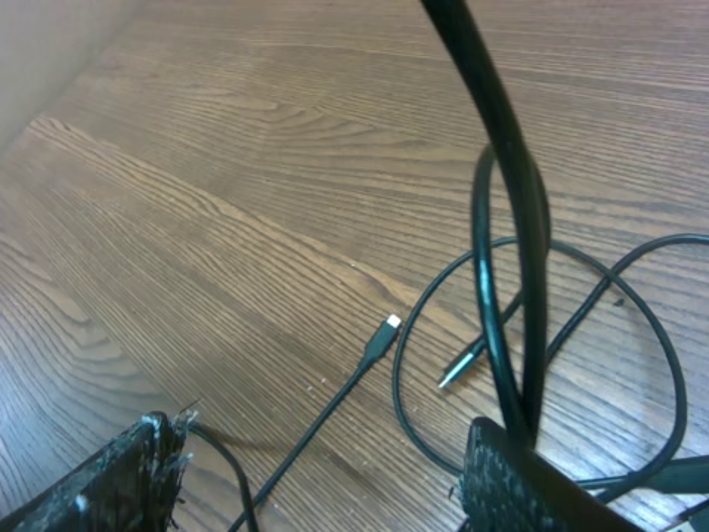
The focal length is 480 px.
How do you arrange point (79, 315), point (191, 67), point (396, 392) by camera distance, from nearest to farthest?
1. point (396, 392)
2. point (79, 315)
3. point (191, 67)

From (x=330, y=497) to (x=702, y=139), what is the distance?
0.32 metres

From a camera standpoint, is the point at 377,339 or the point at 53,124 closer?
the point at 377,339

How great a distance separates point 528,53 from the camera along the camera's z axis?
0.41m

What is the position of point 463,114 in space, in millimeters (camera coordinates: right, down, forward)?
(89, -124, 397)

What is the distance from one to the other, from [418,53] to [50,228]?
45.4cm

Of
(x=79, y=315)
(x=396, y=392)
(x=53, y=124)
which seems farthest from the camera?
(x=53, y=124)

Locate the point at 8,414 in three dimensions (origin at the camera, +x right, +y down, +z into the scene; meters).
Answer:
(-0.310, 0.133, 0.409)

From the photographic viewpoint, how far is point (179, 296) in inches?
16.01

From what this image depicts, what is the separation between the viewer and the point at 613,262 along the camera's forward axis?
0.956 ft

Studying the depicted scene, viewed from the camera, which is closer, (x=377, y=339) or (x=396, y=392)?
(x=396, y=392)

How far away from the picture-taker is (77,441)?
0.36 metres

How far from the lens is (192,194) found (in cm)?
47.5

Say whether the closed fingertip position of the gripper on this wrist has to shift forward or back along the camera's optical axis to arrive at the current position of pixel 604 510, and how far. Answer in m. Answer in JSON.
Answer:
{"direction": "back", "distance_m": 0.033}

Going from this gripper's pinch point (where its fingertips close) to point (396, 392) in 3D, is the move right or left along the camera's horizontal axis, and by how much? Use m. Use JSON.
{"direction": "right", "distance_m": 0.031}

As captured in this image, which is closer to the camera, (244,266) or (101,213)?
(244,266)

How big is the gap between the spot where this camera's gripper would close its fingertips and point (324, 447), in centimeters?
21.4

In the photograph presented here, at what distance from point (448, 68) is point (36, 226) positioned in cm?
50.2

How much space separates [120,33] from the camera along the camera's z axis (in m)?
0.78

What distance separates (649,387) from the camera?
25.1 centimetres

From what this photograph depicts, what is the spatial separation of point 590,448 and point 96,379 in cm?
36.6

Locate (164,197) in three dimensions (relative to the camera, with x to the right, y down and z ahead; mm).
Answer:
(-198, -72, 489)

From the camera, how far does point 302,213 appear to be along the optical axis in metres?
0.41

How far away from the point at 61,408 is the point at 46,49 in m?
0.62

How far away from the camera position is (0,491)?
36.6 cm

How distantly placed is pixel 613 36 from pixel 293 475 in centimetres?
40.2

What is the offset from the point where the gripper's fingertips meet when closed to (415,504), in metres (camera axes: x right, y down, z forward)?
(0.038, 0.094, 0.166)
